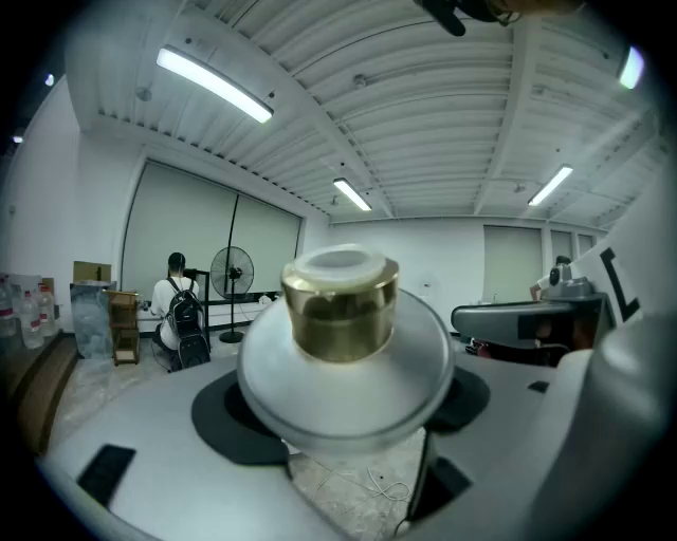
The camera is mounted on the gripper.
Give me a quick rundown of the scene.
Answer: It's a fisheye view of a white room with a corrugated ceiling and strip lights. A clear, round-shouldered object with a gold neck sits in the gripper right in front of the camera. Further back there's a person wearing a backpack, a large fan, a small wooden shelf and some plastic bottles off to the left.
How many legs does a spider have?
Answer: A spider has eight legs.
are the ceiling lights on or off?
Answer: switched on
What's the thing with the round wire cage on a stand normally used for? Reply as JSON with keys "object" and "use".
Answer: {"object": "fan", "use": "moving air to cool or ventilate a room"}
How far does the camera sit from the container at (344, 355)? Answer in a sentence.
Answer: The estimated depth of the container at (344, 355) from the camera is 0.06 meters.
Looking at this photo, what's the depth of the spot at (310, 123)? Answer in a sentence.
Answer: The range from the camera to the spot at (310, 123) is 1.40 meters.
